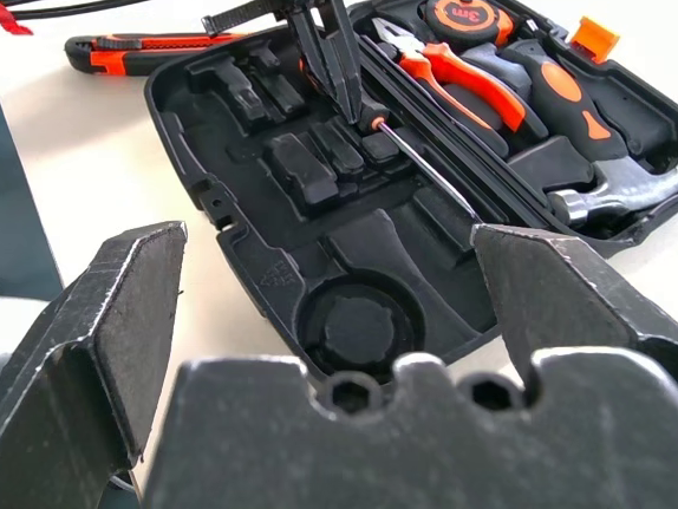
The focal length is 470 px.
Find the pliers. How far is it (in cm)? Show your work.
Pixel: (431, 63)
Edge pixels: (373, 23), (540, 140)
Size in pixels = √((540 - 373)² + (140 - 23)²) = 204 px
Actual size ≈ 13.5 cm
Distance from the camera = focal length × actual size / size in pixels = 470 × 13.5 / 204 = 31.1 cm
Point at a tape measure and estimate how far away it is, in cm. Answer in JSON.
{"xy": [461, 18], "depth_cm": 33.3}
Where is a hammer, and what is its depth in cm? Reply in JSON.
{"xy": [628, 189], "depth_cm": 25.4}
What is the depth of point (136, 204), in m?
0.26
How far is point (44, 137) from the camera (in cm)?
29.0
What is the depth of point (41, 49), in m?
0.34
